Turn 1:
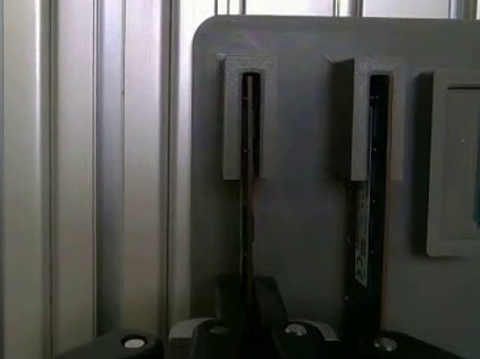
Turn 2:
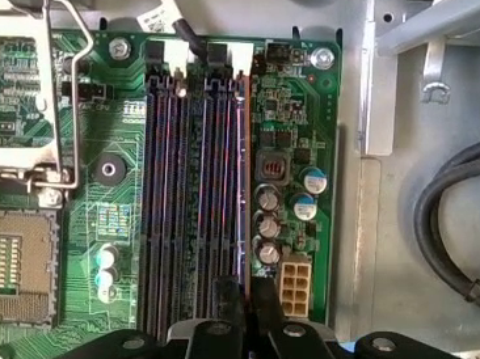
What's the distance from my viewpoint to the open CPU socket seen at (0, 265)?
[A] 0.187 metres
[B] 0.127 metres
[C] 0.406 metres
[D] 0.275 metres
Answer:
[A] 0.187 metres
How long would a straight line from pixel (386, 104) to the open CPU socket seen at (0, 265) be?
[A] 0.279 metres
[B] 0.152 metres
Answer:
[B] 0.152 metres
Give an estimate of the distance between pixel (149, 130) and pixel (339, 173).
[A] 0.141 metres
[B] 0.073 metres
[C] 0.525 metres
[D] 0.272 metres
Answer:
[B] 0.073 metres
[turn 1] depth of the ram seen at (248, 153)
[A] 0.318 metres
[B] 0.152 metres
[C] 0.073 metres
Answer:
[B] 0.152 metres
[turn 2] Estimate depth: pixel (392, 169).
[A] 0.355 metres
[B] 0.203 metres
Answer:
[B] 0.203 metres
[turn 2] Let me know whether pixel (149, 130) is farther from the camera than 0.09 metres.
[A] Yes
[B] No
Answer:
[A] Yes
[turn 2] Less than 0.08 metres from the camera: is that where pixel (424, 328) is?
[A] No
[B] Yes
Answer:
[A] No
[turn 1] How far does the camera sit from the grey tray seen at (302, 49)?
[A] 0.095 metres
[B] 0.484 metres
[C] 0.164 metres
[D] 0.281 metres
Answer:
[C] 0.164 metres
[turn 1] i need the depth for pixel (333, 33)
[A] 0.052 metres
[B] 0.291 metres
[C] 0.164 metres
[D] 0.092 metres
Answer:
[C] 0.164 metres
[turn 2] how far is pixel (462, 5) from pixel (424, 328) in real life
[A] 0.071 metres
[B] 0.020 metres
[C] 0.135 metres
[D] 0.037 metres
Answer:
[C] 0.135 metres
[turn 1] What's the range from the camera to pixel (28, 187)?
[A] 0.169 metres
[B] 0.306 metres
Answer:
[A] 0.169 metres
